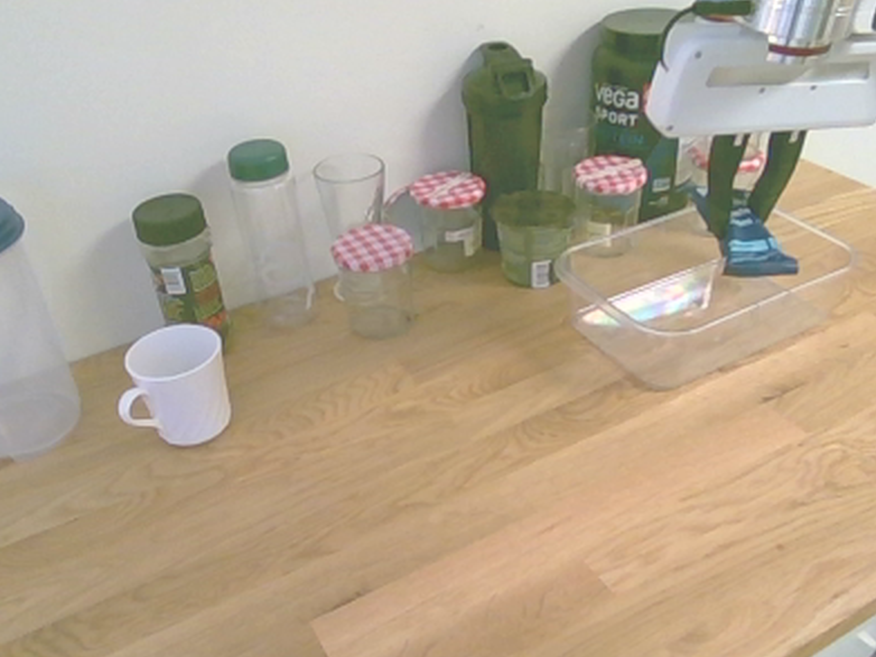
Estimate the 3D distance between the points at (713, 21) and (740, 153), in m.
0.111
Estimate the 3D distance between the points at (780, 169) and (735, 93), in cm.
9.4
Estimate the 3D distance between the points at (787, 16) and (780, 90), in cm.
6.6
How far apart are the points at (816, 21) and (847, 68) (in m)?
0.080
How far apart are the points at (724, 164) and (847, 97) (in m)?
0.104
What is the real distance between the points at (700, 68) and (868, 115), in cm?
16.4
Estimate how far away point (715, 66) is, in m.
0.651
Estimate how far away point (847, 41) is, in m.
0.652
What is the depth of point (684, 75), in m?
0.646
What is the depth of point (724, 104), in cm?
66.9
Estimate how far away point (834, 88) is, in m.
0.684
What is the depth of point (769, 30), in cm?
63.1
